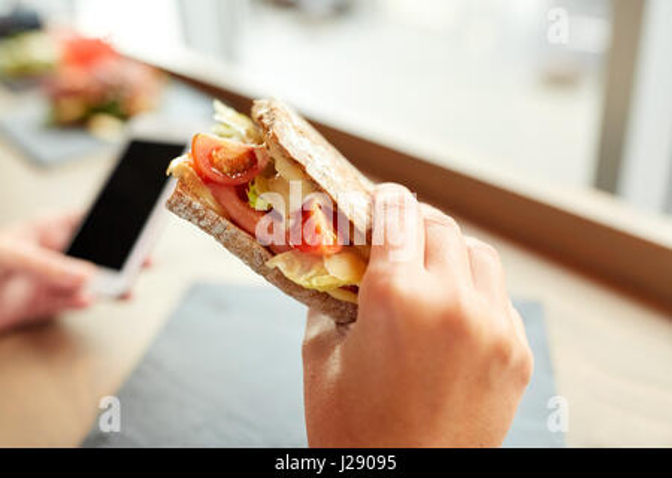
the toasted bread slice located at (x=253, y=253)/the smartphone located at (x=127, y=212) closer to camera - the toasted bread slice
